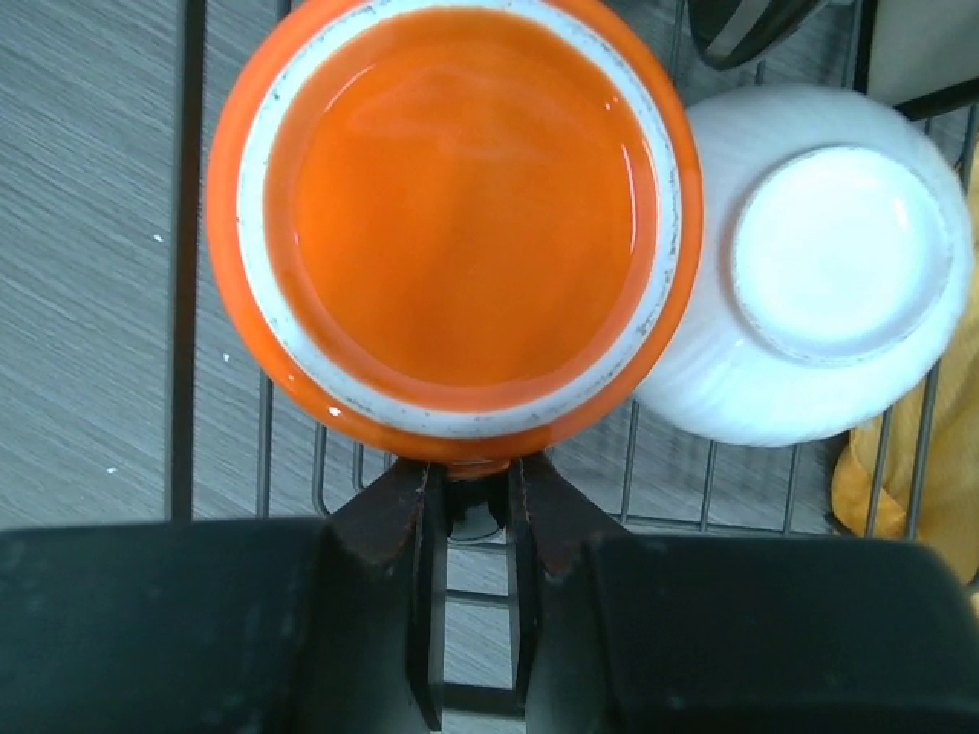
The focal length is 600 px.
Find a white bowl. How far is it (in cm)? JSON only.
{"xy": [828, 302], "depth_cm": 14.9}
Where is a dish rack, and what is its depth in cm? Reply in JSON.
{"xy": [820, 52], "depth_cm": 22.2}
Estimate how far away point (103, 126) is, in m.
0.24
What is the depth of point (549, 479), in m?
0.10
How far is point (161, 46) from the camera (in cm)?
23.5
